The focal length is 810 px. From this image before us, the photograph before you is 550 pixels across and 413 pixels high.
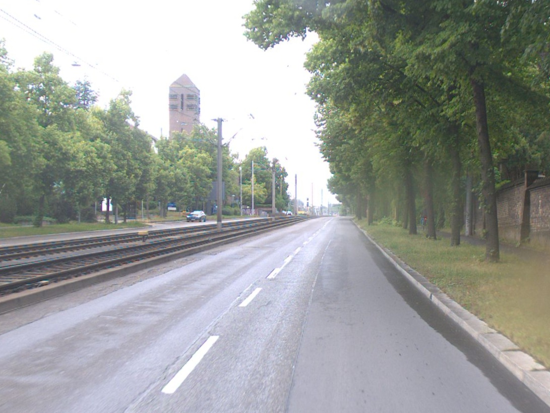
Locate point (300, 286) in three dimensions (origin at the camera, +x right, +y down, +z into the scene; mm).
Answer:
(509, 1542, 16493)

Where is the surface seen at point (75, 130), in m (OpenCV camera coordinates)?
(-14.05, -5.13, 58.99)

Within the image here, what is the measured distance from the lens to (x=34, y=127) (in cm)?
5129

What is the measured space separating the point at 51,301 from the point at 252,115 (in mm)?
43783

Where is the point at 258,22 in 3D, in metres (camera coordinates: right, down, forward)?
(-0.40, -4.34, 20.35)

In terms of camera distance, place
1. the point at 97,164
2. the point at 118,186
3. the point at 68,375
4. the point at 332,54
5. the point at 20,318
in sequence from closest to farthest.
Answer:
the point at 68,375
the point at 20,318
the point at 332,54
the point at 97,164
the point at 118,186

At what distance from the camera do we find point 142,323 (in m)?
11.0

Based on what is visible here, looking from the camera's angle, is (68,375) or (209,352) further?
(209,352)

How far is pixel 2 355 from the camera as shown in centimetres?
858

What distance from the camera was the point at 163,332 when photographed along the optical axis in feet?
33.6

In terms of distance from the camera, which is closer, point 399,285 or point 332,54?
point 399,285

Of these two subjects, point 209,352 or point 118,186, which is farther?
point 118,186

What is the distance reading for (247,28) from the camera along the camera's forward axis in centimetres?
2097

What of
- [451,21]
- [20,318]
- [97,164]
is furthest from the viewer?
[97,164]

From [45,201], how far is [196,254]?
34212 mm

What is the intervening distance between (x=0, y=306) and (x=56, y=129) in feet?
134

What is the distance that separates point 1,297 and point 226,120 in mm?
42338

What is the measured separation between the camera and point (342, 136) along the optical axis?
44546 mm

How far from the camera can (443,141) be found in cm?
2858

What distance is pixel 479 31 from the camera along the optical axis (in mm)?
17561

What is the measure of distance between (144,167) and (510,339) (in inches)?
2653

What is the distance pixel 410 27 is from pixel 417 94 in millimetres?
8222

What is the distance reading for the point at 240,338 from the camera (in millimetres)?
9799
